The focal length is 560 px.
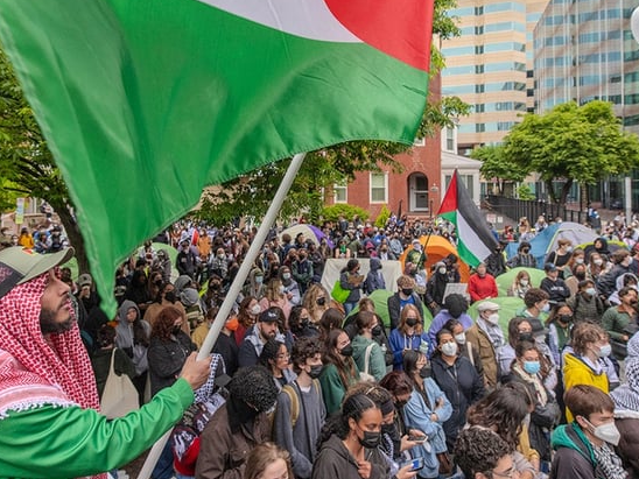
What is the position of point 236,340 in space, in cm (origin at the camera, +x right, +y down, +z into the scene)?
(-105, 127, 707)

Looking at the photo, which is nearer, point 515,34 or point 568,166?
point 568,166

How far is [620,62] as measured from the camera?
48350mm

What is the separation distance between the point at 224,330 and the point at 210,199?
4121 millimetres

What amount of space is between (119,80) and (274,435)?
126 inches

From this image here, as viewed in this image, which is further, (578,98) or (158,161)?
(578,98)

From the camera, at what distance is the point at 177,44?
6.63 ft

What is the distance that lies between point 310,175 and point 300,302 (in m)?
2.74

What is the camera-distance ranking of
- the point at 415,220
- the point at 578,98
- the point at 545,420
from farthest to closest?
the point at 578,98
the point at 415,220
the point at 545,420

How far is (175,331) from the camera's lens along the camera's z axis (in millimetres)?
6061

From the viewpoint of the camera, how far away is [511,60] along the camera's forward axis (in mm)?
79486

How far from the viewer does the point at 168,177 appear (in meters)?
1.99

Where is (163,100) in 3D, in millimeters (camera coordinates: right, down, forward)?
(-553, -492, 1969)

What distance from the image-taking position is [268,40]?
97.5 inches

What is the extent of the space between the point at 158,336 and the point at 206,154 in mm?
4180

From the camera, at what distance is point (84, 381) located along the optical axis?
243 cm

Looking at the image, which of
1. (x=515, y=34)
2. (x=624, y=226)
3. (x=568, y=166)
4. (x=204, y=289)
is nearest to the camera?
(x=204, y=289)

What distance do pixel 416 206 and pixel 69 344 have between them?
145ft

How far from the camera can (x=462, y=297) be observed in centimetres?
707

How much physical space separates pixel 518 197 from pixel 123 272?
174 ft

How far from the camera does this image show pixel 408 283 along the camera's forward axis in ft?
27.6

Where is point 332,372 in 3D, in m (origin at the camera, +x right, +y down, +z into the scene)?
(0.12, 1.27, 5.42)
